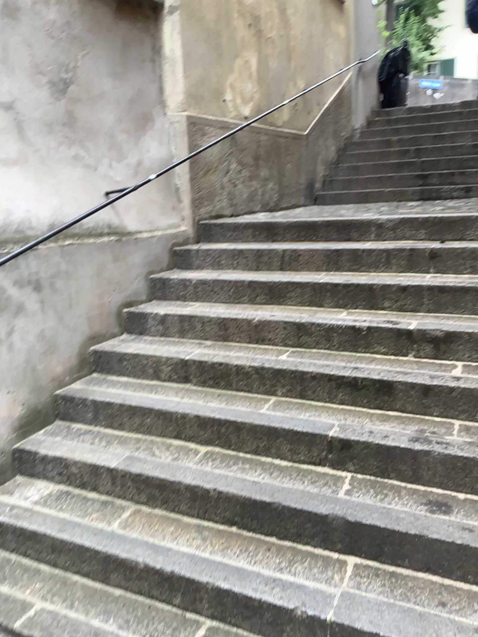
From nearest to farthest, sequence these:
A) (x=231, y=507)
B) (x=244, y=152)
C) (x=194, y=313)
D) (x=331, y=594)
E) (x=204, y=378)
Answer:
(x=331, y=594)
(x=231, y=507)
(x=204, y=378)
(x=194, y=313)
(x=244, y=152)

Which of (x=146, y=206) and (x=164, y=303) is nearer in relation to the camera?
(x=164, y=303)

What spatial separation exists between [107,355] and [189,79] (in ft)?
7.18

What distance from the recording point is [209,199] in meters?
4.23

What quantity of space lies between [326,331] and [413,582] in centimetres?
137

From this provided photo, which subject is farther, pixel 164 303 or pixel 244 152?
pixel 244 152

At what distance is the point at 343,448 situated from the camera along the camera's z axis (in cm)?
221

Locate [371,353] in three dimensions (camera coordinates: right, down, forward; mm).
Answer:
(662, 208, 2646)

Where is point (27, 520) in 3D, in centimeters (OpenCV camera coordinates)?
(-90, 89, 227)

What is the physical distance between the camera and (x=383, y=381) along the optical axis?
7.88 ft

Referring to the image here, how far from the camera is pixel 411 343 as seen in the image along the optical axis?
2.64 m

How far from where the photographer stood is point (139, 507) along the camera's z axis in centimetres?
228

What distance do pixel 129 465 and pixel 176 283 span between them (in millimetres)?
1447

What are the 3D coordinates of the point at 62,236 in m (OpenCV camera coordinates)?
(-0.97, -0.42, 2.94)

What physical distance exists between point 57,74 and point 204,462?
7.54 feet

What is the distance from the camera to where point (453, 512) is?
6.25 feet

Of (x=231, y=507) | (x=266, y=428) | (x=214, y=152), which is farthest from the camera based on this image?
(x=214, y=152)

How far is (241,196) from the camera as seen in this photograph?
4.63m

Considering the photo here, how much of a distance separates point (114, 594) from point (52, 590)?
26 cm

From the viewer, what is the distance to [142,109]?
143 inches

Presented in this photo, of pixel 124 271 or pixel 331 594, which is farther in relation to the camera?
pixel 124 271

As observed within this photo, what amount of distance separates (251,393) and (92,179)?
164 centimetres

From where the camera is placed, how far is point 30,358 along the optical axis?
2721 millimetres
